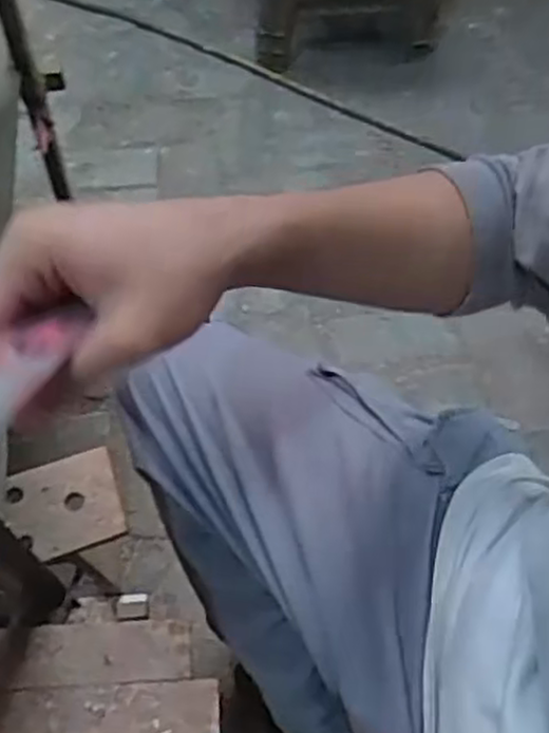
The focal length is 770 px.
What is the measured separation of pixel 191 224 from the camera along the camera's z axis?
1.036ft

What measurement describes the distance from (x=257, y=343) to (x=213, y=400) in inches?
2.76

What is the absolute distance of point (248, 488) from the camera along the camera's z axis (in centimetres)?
57.1

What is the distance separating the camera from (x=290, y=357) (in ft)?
2.037

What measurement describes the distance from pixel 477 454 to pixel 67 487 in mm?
390

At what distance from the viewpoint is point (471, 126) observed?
61.06 inches

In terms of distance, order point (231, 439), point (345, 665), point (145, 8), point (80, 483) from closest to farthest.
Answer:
point (345, 665) → point (231, 439) → point (80, 483) → point (145, 8)

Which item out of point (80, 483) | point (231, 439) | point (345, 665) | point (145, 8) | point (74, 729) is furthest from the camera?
point (145, 8)

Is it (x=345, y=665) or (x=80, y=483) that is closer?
(x=345, y=665)

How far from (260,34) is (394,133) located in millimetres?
347

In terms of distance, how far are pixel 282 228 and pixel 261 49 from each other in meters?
1.377

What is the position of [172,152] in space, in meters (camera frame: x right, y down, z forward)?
(-0.194, -0.406, 1.426)

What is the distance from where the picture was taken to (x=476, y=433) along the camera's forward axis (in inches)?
22.28

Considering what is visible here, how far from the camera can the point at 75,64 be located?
1.533 meters

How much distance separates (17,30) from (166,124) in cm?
59.5

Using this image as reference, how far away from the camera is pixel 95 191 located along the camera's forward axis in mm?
1356

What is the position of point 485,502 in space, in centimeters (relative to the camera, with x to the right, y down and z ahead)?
(14.3, 9.1, 53.3)

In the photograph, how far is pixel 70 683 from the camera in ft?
2.212

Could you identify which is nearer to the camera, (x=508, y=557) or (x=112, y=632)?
(x=508, y=557)

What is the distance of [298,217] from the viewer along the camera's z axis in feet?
1.115

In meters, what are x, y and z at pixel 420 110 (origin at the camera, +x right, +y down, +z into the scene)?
(0.296, -0.521, 1.538)

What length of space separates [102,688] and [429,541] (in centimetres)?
33.1

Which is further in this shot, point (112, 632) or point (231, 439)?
point (112, 632)
